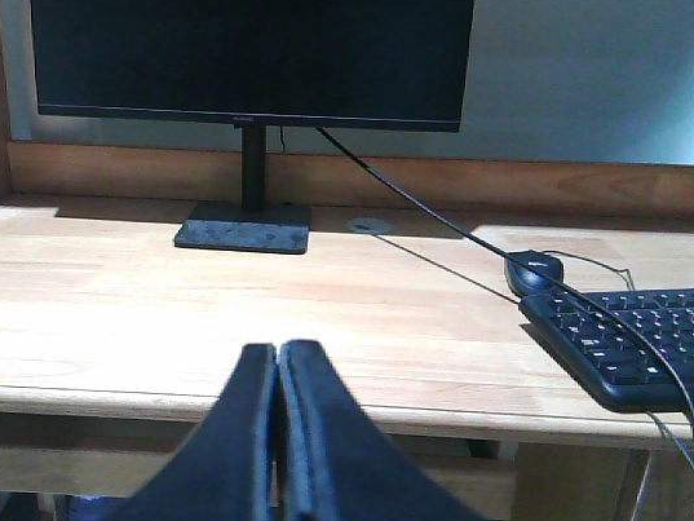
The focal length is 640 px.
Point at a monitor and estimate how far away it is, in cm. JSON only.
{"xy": [253, 23], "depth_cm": 78.1}
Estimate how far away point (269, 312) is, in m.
0.67
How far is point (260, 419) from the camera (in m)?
0.09
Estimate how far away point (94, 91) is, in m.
0.81
